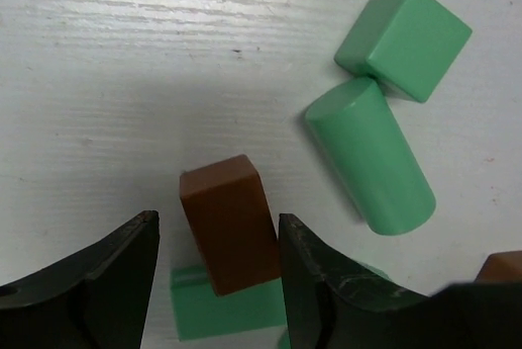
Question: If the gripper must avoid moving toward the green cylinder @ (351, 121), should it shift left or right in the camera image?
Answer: left

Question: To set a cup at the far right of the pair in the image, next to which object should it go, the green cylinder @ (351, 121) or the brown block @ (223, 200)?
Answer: the green cylinder

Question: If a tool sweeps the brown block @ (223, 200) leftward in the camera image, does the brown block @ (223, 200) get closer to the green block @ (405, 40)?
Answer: no

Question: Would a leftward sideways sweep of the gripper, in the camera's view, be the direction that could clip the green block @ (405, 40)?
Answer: no

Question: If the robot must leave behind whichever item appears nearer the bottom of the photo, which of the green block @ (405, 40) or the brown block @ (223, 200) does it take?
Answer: the green block

